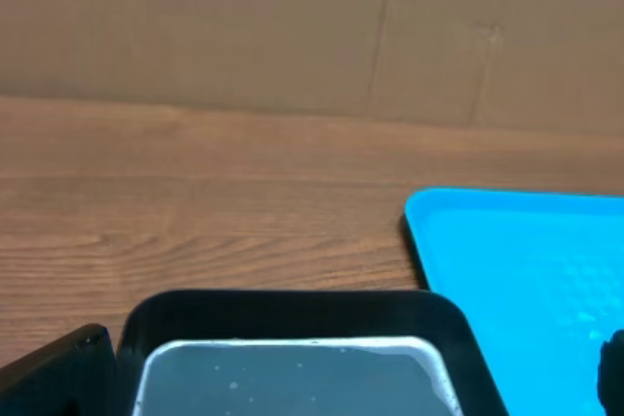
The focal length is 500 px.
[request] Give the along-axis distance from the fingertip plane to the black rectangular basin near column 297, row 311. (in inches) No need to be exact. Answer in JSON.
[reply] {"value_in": 6}
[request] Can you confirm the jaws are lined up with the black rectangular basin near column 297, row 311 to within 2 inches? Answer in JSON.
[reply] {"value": false}
